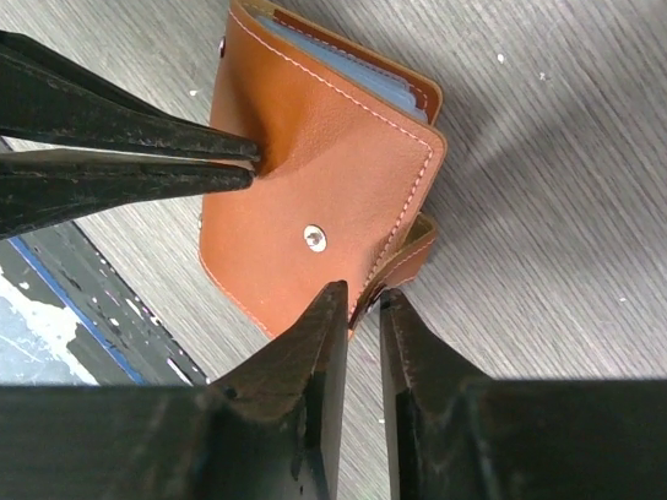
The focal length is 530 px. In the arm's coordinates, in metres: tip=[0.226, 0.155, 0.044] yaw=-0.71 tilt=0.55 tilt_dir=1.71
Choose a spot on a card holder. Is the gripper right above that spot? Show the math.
Card holder: pixel (337, 110)
Where the gripper would land: (367, 290)
Offset right in the picture ≈ -0.013 m
Offset up in the picture ≈ 0.048 m
Picture right, in the arm's axes = (cos(yaw), sin(yaw)) = (cos(-0.71), sin(-0.71)) = (0.758, -0.652)
Picture up, in the arm's axes = (-sin(yaw), cos(yaw)) = (0.652, 0.758)
Move = offset right × picture right + offset up × picture up = -0.013 × (0.758, -0.652) + 0.048 × (0.652, 0.758) = (0.021, 0.045) m
Target = tip + move = (0.226, 0.155) + (0.021, 0.045) = (0.247, 0.200) m
Length of the move = √(0.021² + 0.045²) = 0.050 m
Lined up (within 0.02 m)? 0.050 ≥ 0.02, so no
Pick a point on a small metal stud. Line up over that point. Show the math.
Small metal stud: pixel (315, 239)
Where the gripper would land: (367, 290)
Offset right in the picture ≈ -0.021 m
Offset up in the picture ≈ 0.008 m
Picture right, in the arm's axes = (cos(yaw), sin(yaw)) = (cos(-0.71), sin(-0.71)) = (0.758, -0.652)
Picture up, in the arm's axes = (-sin(yaw), cos(yaw)) = (0.652, 0.758)
Move = offset right × picture right + offset up × picture up = -0.021 × (0.758, -0.652) + 0.008 × (0.652, 0.758) = (-0.011, 0.020) m
Target = tip + move = (0.226, 0.155) + (-0.011, 0.020) = (0.215, 0.175) m
Length of the move = √((-0.011)² + 0.020²) = 0.023 m
Already lined up (within 0.02 m)? 0.023 ≥ 0.02, so no
